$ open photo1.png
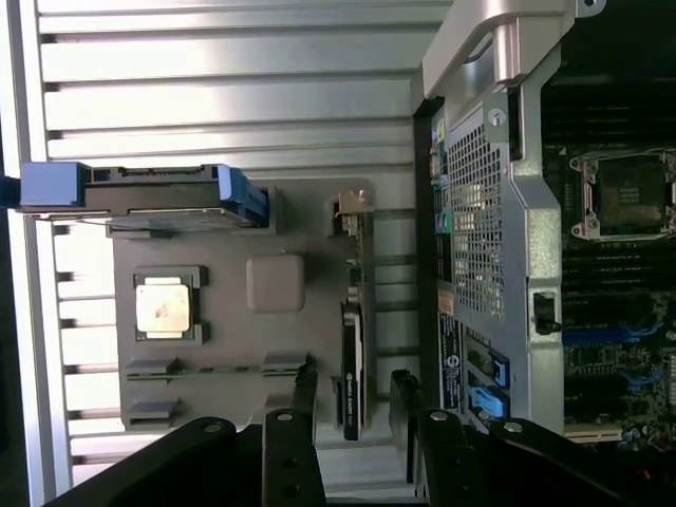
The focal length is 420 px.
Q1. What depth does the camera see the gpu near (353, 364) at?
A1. Close to 0.280 metres.

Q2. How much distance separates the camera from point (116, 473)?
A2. It's about 0.078 metres away.

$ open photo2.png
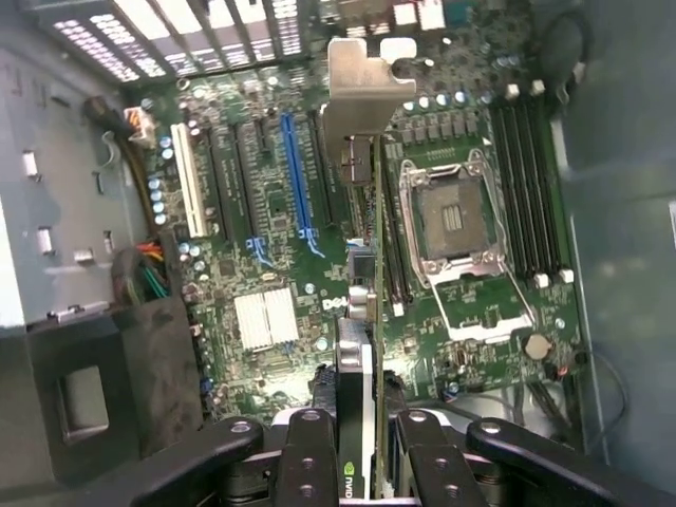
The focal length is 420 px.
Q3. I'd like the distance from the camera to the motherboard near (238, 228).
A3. Looks like 0.326 metres.

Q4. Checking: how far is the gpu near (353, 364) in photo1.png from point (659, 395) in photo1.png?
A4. My estimate is 0.278 metres.

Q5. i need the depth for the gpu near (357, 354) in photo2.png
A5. It's 0.137 metres away.

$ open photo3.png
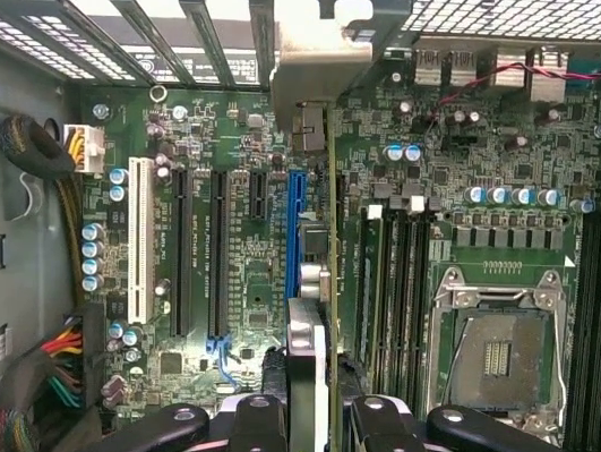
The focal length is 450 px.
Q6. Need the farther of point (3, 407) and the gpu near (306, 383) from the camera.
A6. I think point (3, 407).

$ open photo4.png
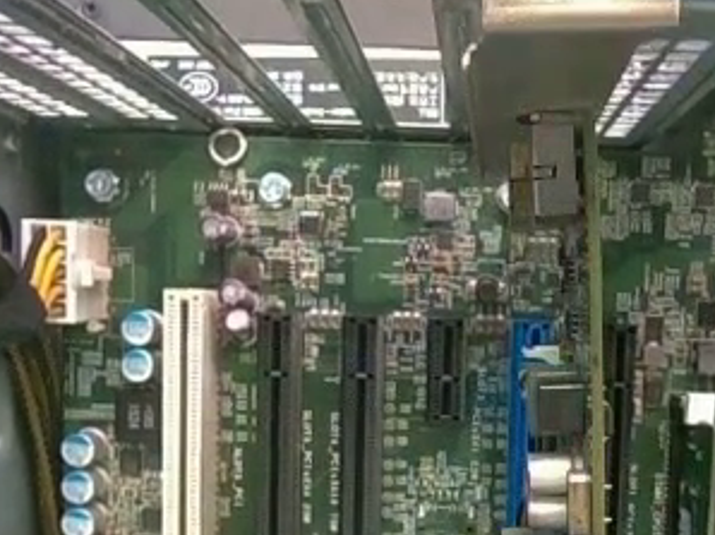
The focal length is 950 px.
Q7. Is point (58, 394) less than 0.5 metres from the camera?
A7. Yep

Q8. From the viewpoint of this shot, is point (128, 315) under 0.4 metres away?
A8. Yep

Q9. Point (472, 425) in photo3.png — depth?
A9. I'd estimate 0.096 metres.

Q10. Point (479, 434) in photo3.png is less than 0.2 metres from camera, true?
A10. Yep

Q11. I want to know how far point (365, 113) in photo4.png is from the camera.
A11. I'd say 0.215 metres.

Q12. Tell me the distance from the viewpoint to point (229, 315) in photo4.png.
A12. The depth is 0.228 metres.

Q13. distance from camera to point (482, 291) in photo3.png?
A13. It's about 0.248 metres away.

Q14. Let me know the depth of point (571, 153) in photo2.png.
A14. About 0.316 metres.

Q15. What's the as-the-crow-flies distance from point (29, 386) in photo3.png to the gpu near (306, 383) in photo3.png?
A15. Around 0.125 metres, point to point.

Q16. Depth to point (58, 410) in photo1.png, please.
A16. About 0.355 metres from the camera.

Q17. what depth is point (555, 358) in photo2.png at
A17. Looks like 0.337 metres.

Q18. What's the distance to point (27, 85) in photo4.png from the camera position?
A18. Roughly 0.196 metres.

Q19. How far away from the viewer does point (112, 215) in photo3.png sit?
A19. 0.233 metres from the camera.

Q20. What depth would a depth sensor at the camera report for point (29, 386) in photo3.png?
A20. Estimated at 0.178 metres.

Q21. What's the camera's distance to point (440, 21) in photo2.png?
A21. Point (440, 21) in photo2.png sits about 0.298 metres away.

